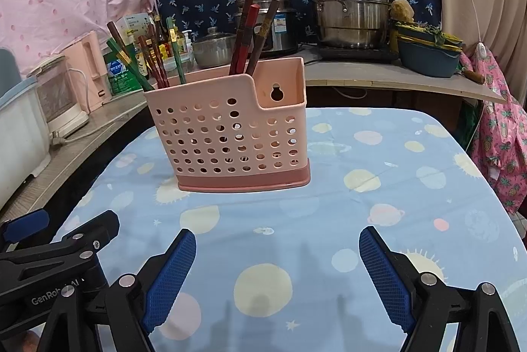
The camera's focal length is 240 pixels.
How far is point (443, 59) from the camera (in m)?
0.53
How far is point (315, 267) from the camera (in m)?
0.20
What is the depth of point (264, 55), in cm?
81.8
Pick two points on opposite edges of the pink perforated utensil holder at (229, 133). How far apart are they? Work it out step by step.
Real size ≈ 16.1 cm
Opposite edges: (223, 66), (236, 192)
Apparent size = √((236 - 223)² + (192 - 66)²) = 127 px
